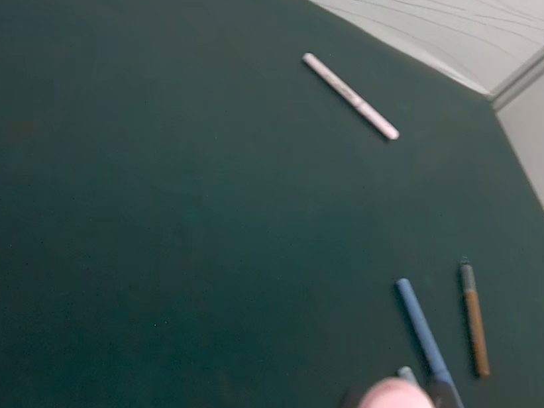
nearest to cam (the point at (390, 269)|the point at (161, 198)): The point at (161, 198)
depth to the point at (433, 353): 37 cm
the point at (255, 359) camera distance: 31 cm
